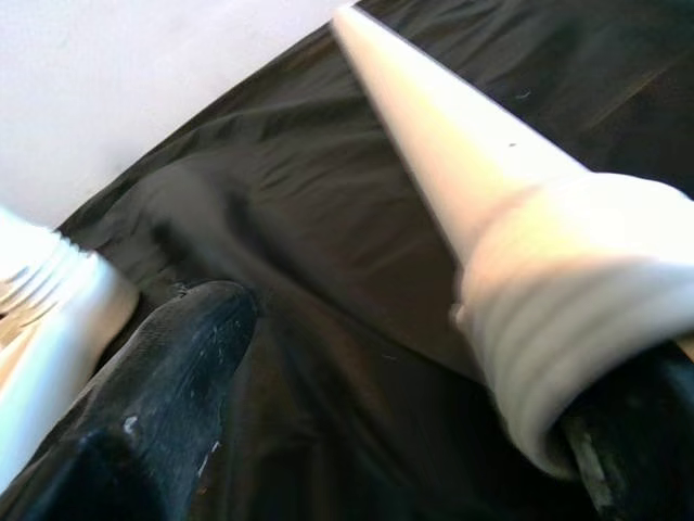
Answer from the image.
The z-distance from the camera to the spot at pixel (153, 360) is 6 centimetres.
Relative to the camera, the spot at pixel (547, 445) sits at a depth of 7 centimetres.
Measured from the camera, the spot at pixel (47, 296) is 25 centimetres away.
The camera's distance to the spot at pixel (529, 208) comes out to 8 centimetres.
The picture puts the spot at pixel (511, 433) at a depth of 7 centimetres.
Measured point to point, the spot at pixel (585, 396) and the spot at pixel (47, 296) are 28 centimetres apart.
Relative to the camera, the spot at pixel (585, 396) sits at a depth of 6 centimetres.
